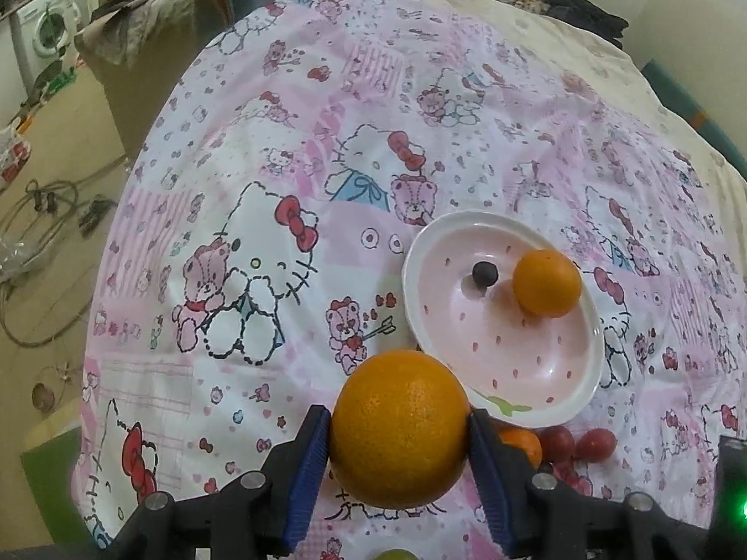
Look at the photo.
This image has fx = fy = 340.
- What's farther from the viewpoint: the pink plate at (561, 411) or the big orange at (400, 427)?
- The pink plate
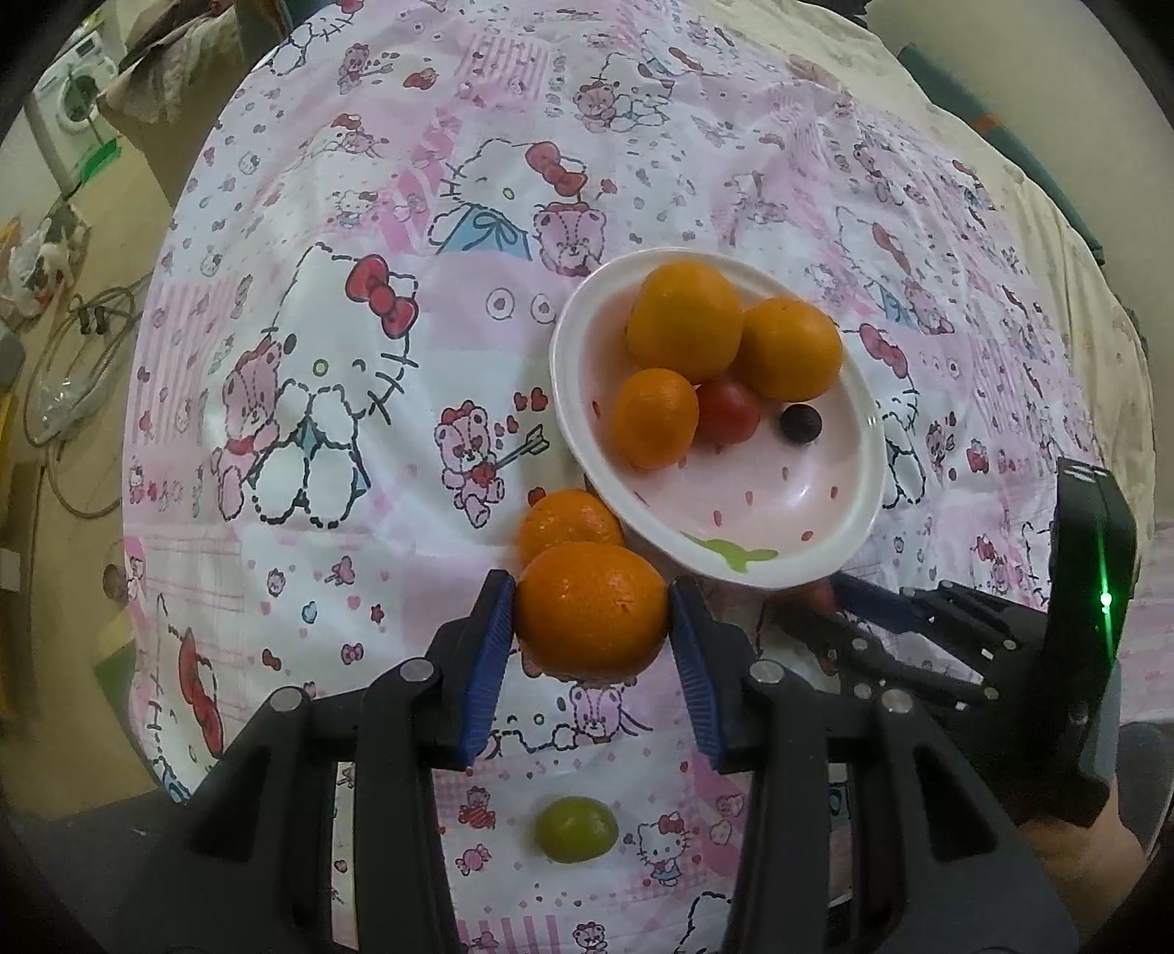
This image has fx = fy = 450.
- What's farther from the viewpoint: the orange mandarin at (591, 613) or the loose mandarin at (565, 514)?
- The loose mandarin
